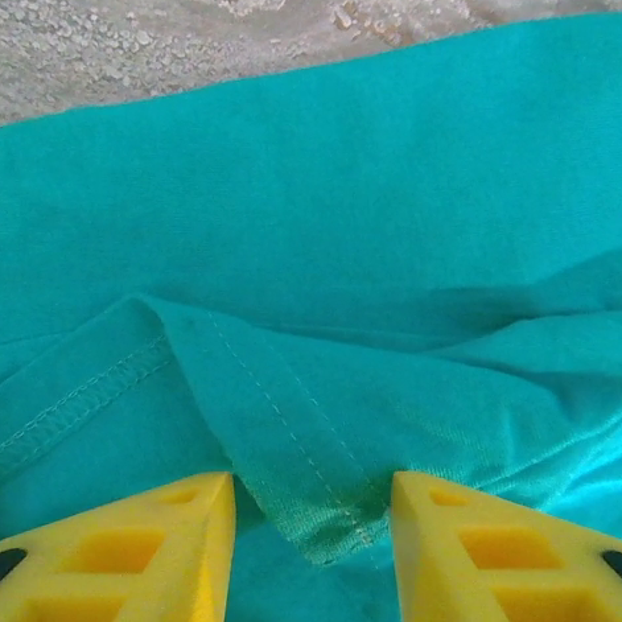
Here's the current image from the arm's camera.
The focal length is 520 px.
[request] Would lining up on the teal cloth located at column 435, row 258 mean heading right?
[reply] yes
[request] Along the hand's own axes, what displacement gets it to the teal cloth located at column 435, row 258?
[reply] right by 2.7 centimeters; up by 3.1 centimeters; forward by 4.0 centimeters
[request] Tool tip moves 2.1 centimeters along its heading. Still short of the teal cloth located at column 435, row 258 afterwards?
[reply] yes
